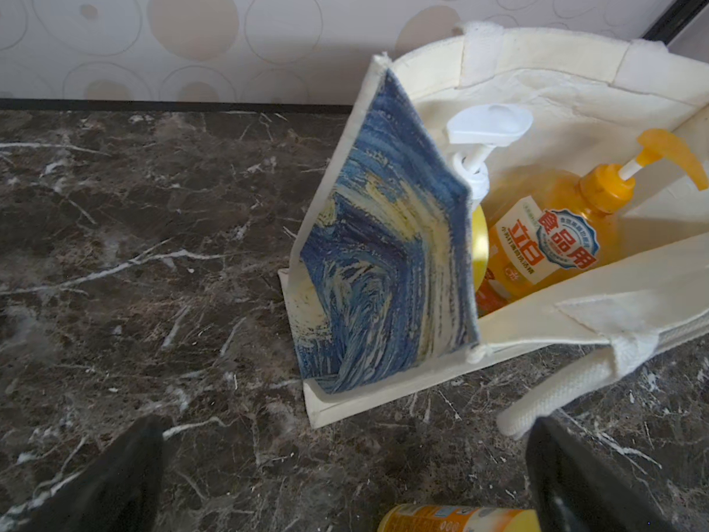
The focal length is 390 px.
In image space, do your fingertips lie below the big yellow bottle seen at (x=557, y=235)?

yes

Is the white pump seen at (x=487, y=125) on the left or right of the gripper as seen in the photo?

right

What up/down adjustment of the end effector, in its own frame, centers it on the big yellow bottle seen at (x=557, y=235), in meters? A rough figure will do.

down 0.08 m

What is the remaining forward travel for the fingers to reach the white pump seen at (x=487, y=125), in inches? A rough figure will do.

5 in

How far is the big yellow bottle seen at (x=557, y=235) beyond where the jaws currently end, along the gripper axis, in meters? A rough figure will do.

0.23 m

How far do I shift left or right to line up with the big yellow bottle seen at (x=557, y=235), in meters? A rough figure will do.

right 0.18 m

